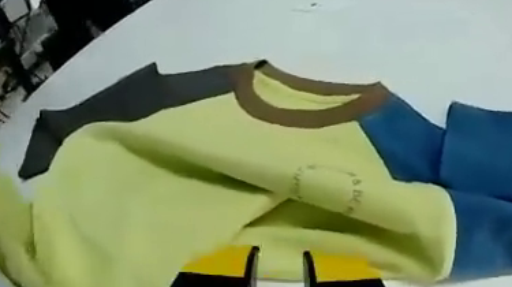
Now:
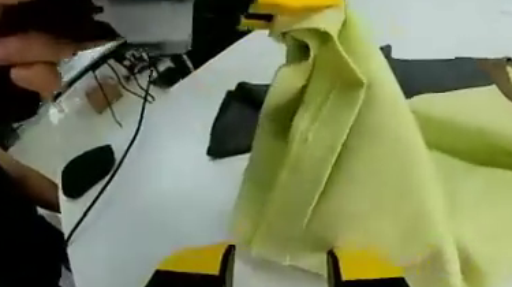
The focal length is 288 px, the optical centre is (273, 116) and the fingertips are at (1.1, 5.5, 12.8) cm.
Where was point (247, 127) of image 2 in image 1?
[45, 152]
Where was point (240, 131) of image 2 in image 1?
[41, 155]
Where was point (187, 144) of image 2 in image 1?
[10, 168]
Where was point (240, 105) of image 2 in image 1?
[42, 131]
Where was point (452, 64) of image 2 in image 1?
[203, 75]
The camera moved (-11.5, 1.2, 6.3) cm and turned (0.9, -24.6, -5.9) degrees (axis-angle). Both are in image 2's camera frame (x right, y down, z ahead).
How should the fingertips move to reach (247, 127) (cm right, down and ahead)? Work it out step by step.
Same point in image 1: (45, 152)
Lens distortion: too large to triangulate
Depth ≈ 27.8 cm
Right of the camera = (x - centre x) * depth / focal length = (247 - 273) * 27.8 / 288 = -2.5 cm
Down from the camera = (y - centre y) * depth / focal length = (127 - 116) * 27.8 / 288 = 1.1 cm
From the fingertips = (right, down, depth) - fingertips = (-2.5, 1.1, 27.8) - (1.1, 5.5, 12.8) = (-3.6, -4.4, 15.0) cm
Between the fingers? no
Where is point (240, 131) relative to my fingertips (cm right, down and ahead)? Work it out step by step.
Same point in image 1: (41, 155)
Lens distortion: too large to triangulate
Depth ≈ 27.8 cm
Right of the camera = (x - centre x) * depth / focal length = (240 - 273) * 27.8 / 288 = -3.2 cm
Down from the camera = (y - centre y) * depth / focal length = (131 - 116) * 27.8 / 288 = 1.4 cm
From the fingertips = (right, down, depth) - fingertips = (-3.2, 1.4, 27.8) - (1.1, 5.5, 12.8) = (-4.3, -4.1, 15.0) cm
Between the fingers? no
